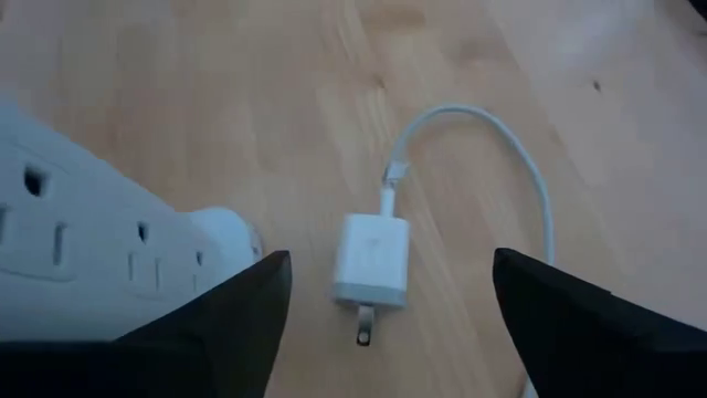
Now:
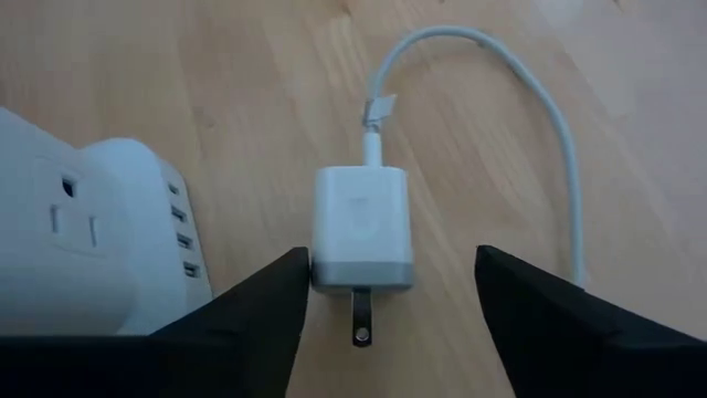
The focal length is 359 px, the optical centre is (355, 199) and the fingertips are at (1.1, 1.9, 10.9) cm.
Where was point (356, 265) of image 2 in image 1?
[365, 287]
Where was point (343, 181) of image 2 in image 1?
[362, 226]
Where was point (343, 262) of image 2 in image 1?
[354, 284]
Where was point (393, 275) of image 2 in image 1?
[391, 297]
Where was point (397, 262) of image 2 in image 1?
[395, 288]
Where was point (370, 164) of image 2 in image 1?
[384, 214]
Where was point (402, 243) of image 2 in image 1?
[401, 275]
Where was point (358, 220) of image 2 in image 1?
[370, 255]
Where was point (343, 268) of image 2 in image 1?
[354, 288]
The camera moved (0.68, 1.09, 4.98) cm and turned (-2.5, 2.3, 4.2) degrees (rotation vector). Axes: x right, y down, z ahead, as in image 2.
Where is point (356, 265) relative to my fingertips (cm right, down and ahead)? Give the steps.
Same point in image 1: (365, 287)
Lens distortion: small
Corrected for the turn = (365, 287) rotated by (2.5, -2.3, -4.2) degrees = (356, 270)
Shift in y = 270 - 265 = 5 px, too small to triangulate
Estimated depth ≈ 11.0 cm
Right of the camera = (x - centre x) × depth / focal length = (356 - 355) × 11.0 / 359 = 0.0 cm
Down from the camera = (y - centre y) × depth / focal length = (265 - 199) × 11.0 / 359 = 2.0 cm
Offset = (right, down, depth) - fingertips = (0.0, 2.0, 11.0) - (1.1, 1.9, 10.9) = (-1.1, 0.1, 0.1) cm
Between the fingers? yes
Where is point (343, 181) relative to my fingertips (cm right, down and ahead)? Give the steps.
Same point in image 1: (362, 226)
Lens distortion: small
Corrected for the turn = (362, 226) rotated by (2.5, -2.3, -4.2) degrees = (349, 210)
Shift in y = 210 - 181 = 29 px
Pixels from centre = 210 - 199 = 11 px
Depth = (focal length × move down - pixels from centre × move ahead) / shift = (359 × 1.09 - 11 × 4.98) / 29 = (391.31 - 54.78) / 29 = 336.53 / 29 = 11.6 cm
Right of the camera = (x - centre x) × depth / focal length = (343 - 355) × 11.6 / 359 = -0.4 cm
Down from the camera = (y - centre y) × depth / focal length = (181 - 199) × 11.6 / 359 = -0.6 cm
Offset = (right, down, depth) - fingertips = (-0.4, -0.6, 11.6) - (1.1, 1.9, 10.9) = (-1.5, -2.5, 0.7) cm
Between the fingers? no
